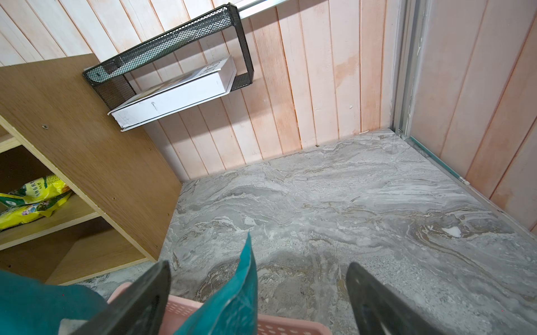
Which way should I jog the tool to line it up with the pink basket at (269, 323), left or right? Right, I think.
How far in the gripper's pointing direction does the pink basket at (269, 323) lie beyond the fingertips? About 5.7 cm.
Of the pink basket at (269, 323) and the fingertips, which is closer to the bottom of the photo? The pink basket at (269, 323) is closer to the bottom edge than the fingertips.
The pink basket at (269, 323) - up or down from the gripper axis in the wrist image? Shift down, then it points at the pink basket at (269, 323).
